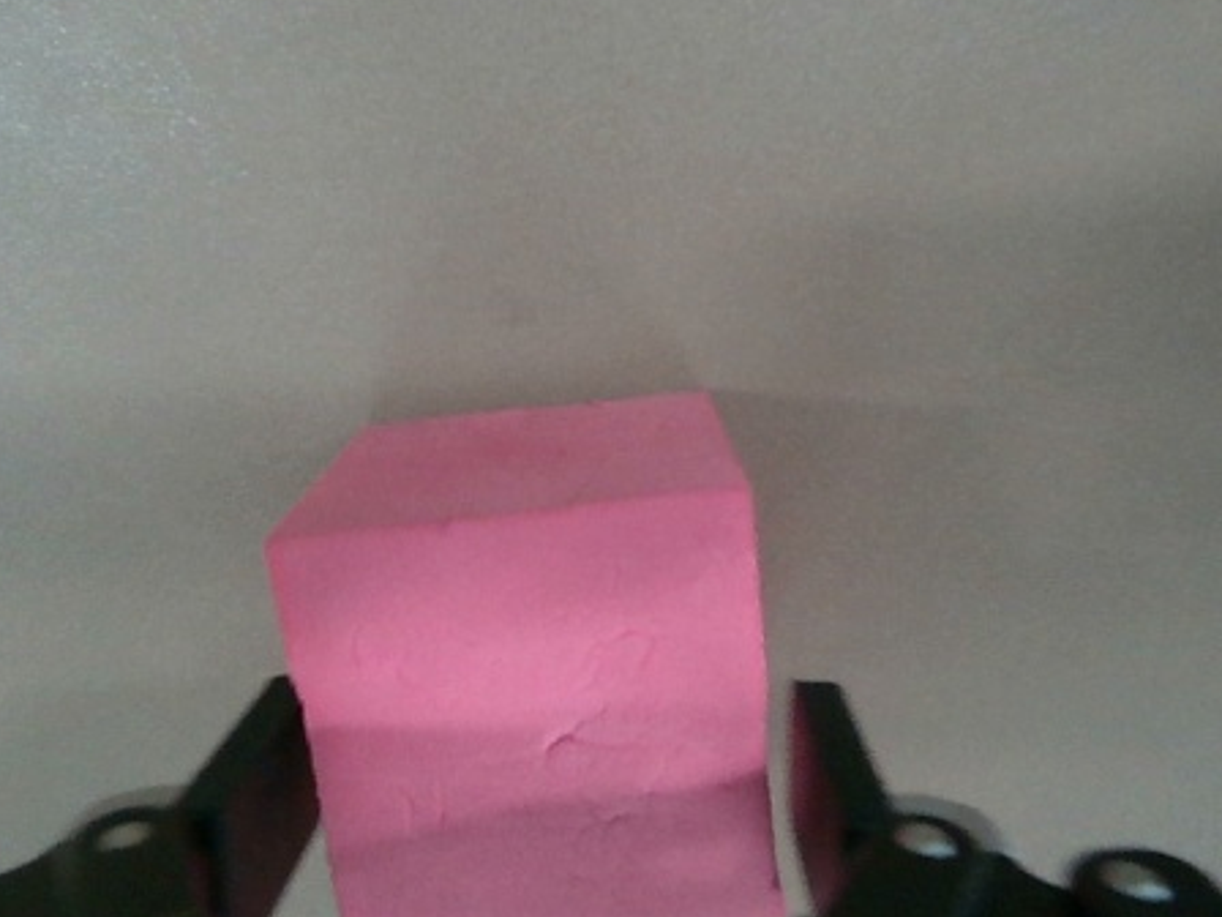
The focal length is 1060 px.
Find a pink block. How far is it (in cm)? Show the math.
Pixel: (516, 593)
Edges: (304, 702), (763, 655)
Apparent span = √((763 - 304)² + (702 - 655)²) = 461 px
True span ≈ 5.6 cm
Distance = focal length · true span / apparent span = 1060 · 5.6 / 461 = 12.9 cm
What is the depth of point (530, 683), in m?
0.128
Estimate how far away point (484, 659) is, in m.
0.128
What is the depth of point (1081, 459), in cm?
18.2
